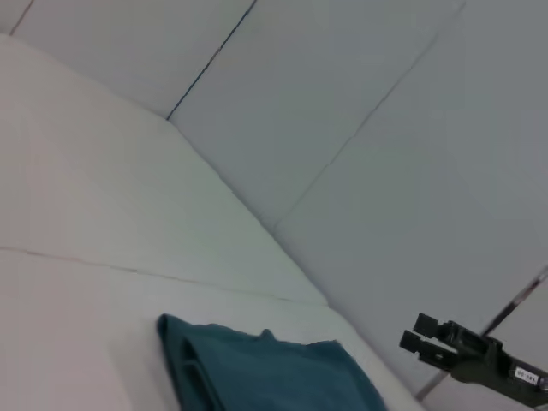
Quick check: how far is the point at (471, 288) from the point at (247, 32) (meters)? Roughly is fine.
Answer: roughly 0.68 m
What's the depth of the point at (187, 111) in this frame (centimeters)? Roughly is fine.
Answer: roughly 116 cm
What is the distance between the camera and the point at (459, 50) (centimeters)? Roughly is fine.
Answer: roughly 87 cm
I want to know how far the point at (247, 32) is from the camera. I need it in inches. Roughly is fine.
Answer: roughly 44 in
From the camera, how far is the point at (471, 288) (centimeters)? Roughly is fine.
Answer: roughly 80 cm
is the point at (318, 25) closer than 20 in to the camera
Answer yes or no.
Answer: no
